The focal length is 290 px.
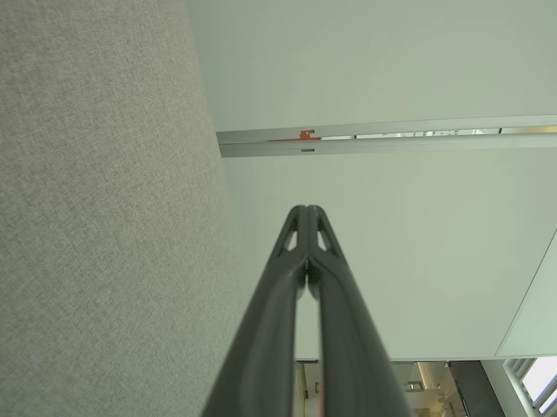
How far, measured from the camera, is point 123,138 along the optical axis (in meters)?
0.218

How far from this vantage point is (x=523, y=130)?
653mm

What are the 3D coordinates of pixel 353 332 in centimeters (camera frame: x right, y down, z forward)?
(1.6, 2.6, 5.9)

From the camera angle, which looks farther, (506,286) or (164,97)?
(506,286)

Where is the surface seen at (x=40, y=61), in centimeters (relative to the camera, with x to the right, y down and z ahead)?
(-13.1, -8.1, 15.5)

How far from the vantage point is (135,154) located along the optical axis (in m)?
0.232

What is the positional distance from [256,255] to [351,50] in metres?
0.657

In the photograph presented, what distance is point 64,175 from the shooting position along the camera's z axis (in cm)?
17.1

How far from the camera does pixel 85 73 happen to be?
18.5cm

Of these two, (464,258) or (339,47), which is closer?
(339,47)

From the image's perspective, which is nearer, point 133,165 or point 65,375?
point 65,375

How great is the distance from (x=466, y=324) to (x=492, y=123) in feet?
2.561

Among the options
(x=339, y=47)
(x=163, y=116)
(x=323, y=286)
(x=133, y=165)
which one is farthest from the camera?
(x=339, y=47)

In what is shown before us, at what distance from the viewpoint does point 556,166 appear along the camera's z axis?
677mm

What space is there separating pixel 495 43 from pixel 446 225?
0.489 m

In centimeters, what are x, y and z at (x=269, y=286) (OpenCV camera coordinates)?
(-0.2, 1.9, 7.0)

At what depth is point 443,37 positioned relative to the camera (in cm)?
57.0

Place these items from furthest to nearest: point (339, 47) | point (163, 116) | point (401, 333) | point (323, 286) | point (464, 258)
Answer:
point (401, 333)
point (464, 258)
point (339, 47)
point (163, 116)
point (323, 286)

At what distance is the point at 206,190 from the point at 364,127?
0.493m

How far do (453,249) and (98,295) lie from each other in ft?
3.128

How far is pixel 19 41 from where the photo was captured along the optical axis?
0.473 ft

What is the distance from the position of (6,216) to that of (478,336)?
54.47 inches

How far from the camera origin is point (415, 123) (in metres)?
0.676
